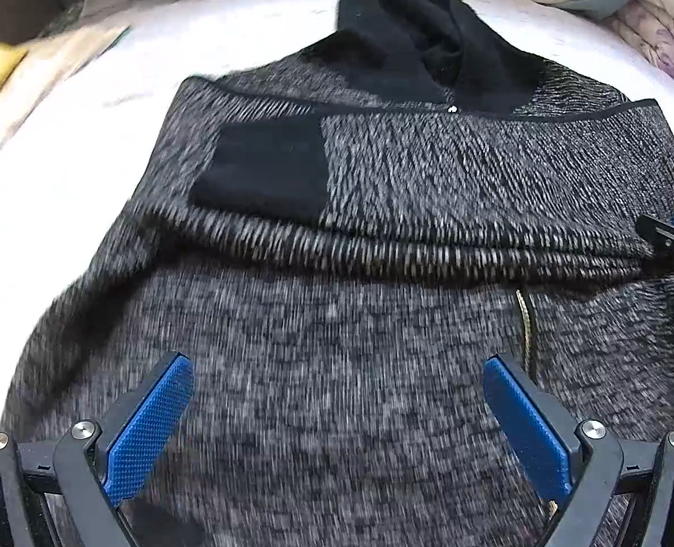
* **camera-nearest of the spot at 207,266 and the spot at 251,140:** The spot at 207,266.
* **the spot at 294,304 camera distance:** 0.16 m.
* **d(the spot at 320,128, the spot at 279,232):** 0.09 m.
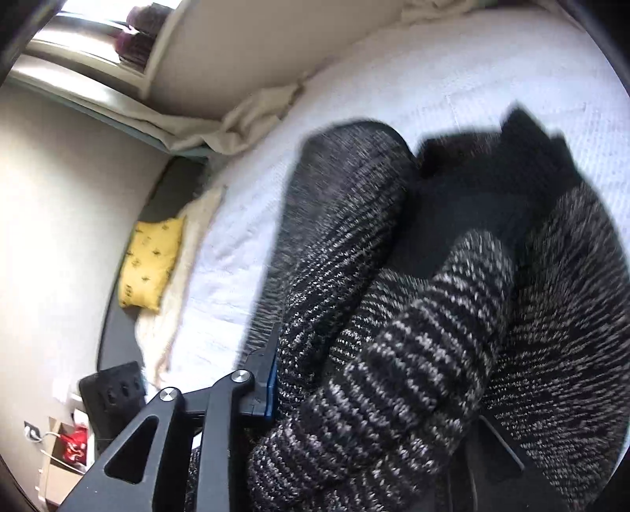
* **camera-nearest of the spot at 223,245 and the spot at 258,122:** The spot at 223,245.
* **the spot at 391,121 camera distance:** 0.25 m.
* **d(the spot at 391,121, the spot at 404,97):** 0.05 m.
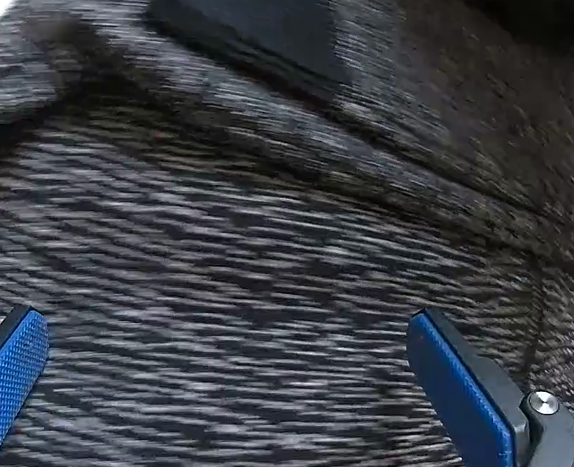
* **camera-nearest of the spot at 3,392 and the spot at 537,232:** The spot at 3,392.
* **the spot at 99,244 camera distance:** 0.11 m.
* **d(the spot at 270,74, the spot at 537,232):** 0.13 m.
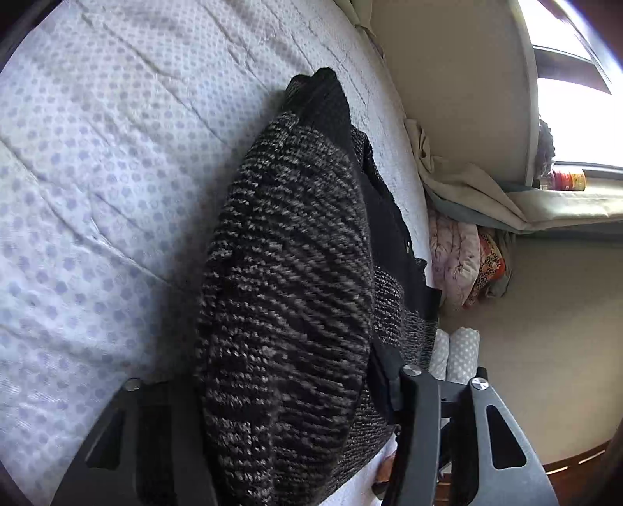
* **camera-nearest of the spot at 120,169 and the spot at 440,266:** The spot at 120,169.
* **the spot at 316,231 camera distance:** 0.08 m.
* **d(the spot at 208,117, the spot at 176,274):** 0.07 m.
